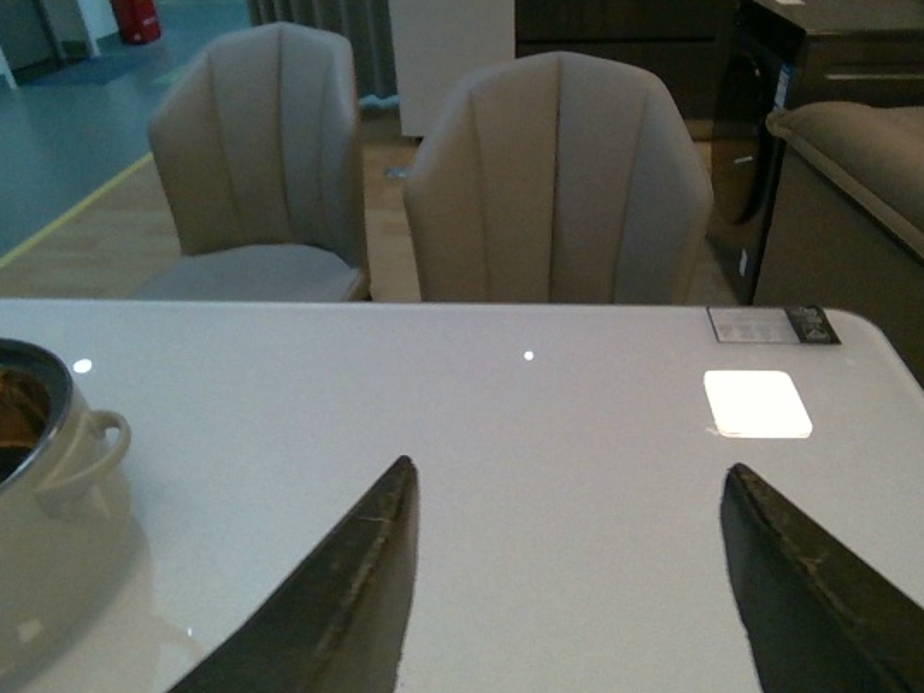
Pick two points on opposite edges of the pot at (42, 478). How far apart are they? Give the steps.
Physical size: about 19.9 cm
Edge pixels: (45, 350), (45, 647)
Apparent size = 647 - 350 = 297 px
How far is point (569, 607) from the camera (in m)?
0.482
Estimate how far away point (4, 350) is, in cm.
50.1
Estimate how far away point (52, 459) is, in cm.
40.8
